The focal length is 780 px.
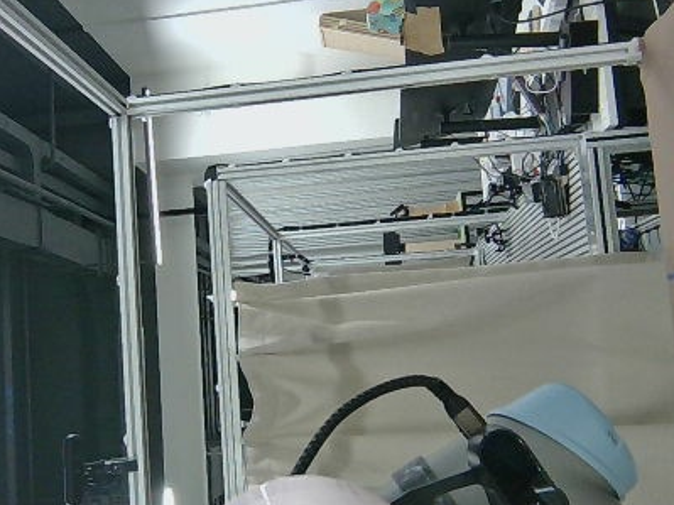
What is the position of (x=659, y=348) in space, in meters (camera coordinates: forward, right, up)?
(1.865, 0.741, -0.223)

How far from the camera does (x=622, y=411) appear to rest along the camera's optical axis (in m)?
1.87

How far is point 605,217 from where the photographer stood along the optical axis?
76.33 inches

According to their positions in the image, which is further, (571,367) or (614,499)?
(571,367)

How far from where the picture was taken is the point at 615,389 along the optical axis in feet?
6.14

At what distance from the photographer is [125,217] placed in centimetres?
136.0

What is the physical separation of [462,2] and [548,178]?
1.743 ft

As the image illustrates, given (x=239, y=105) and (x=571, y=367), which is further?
(x=571, y=367)

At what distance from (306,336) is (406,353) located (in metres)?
0.25

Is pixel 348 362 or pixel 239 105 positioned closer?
pixel 239 105

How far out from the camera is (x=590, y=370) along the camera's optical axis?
1881 millimetres

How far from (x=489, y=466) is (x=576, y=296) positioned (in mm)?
1611

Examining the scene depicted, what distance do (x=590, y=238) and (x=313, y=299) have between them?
2.265 ft

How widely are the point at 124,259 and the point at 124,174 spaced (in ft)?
0.49

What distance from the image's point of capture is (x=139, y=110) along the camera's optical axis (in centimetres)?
142.0

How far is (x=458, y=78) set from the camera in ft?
4.51

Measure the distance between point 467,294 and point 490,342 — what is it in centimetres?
12.6

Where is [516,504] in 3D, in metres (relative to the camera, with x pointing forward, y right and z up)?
(0.350, 0.079, -0.111)

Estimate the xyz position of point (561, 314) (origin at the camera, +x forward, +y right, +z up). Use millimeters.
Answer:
(1894, 528, -149)

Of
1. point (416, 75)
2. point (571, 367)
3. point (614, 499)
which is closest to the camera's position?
point (614, 499)

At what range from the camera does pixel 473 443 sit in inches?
14.38

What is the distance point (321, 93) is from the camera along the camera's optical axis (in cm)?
140.6

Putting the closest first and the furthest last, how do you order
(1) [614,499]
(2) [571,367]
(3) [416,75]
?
(1) [614,499] < (3) [416,75] < (2) [571,367]
